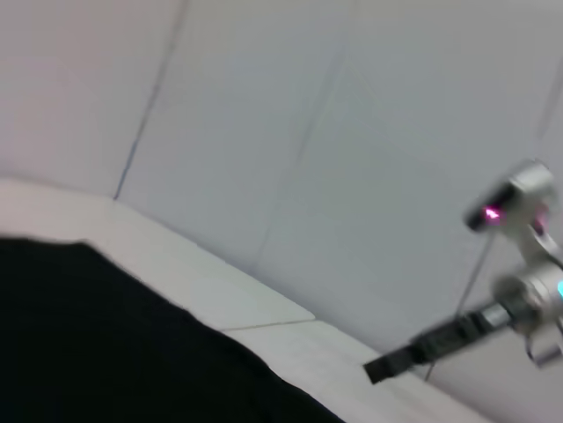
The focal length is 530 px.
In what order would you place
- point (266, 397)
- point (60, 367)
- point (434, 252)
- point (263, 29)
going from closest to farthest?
point (60, 367)
point (266, 397)
point (434, 252)
point (263, 29)

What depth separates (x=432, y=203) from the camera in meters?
0.890

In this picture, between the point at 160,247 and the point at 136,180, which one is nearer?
the point at 160,247

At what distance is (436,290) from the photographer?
877 millimetres

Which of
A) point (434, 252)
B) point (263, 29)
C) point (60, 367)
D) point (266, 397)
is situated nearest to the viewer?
point (60, 367)

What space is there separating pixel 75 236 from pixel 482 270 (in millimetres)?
630

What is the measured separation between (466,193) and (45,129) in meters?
0.770

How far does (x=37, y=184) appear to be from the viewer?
1047 mm

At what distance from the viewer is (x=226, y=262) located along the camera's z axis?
3.510ft

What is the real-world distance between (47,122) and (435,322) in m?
0.786

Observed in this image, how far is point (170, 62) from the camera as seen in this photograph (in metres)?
1.150

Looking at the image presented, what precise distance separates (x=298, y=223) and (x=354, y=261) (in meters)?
0.130

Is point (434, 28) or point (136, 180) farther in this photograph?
point (136, 180)

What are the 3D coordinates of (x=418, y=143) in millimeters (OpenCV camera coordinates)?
(241, -121, 907)

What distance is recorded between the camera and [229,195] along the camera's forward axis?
3.534 ft

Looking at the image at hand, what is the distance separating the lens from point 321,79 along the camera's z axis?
0.996 m

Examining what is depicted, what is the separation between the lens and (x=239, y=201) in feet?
3.498

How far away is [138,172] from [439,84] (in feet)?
2.123

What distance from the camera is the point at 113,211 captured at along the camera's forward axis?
1.081 m

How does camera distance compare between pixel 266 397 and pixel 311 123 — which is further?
pixel 311 123

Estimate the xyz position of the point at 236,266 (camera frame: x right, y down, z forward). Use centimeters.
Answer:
(-7.8, 10.2, 105.9)

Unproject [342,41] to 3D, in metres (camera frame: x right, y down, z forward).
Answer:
(0.122, -0.315, 0.980)

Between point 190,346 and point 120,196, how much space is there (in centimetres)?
67.4
